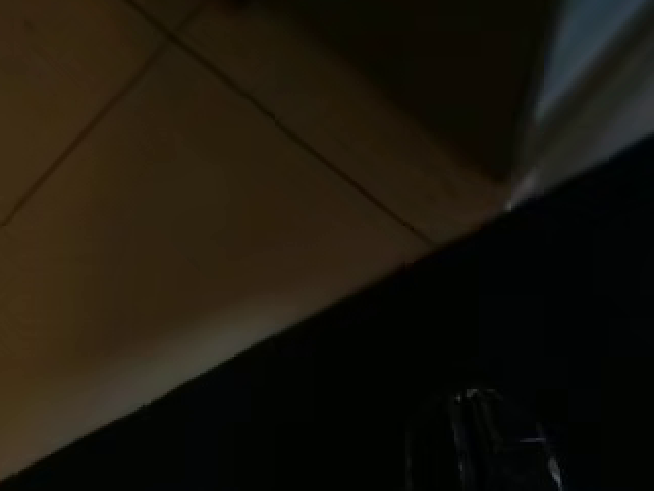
### distance from camera to the spot at 494,487?
a: 4.9 cm b: 2.0 cm c: 7.8 cm d: 3.1 cm
c: 7.8 cm

### How far apart, point to point, are the spot at 109,408 and the spot at 494,487?
a: 35.9 cm b: 19.5 cm c: 65.8 cm d: 120.6 cm
c: 65.8 cm

### I want to know how far the spot at 109,408 is from the camera.
a: 69.5 cm b: 135.6 cm
a: 69.5 cm

### Let me know the depth of the spot at 316,115.
a: 408.6 cm b: 73.2 cm c: 230.3 cm d: 129.8 cm
b: 73.2 cm

### Judge whether the spot at 416,145 lies more than 32 cm away from the camera.
a: No b: Yes
b: Yes

### What depth would a depth sensor at the camera report for the spot at 13,180?
a: 77.4 cm b: 166.7 cm c: 113.6 cm
a: 77.4 cm

